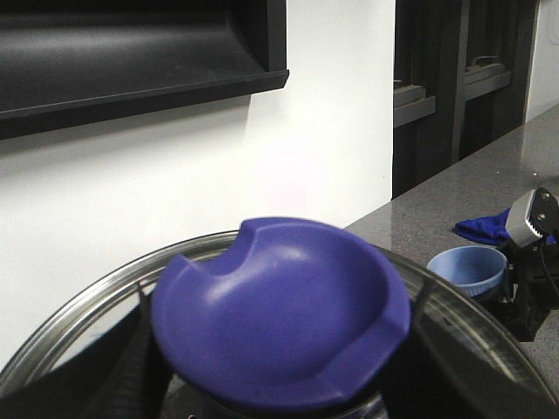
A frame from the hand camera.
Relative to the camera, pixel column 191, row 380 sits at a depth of 8.1 cm.
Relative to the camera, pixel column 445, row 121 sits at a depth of 169.4 cm.
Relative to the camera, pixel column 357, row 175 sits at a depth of 85.3 cm.
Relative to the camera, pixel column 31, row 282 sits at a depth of 44.5 cm.
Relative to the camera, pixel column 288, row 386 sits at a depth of 8.1 cm.
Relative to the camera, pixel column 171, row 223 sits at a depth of 55.6 cm.
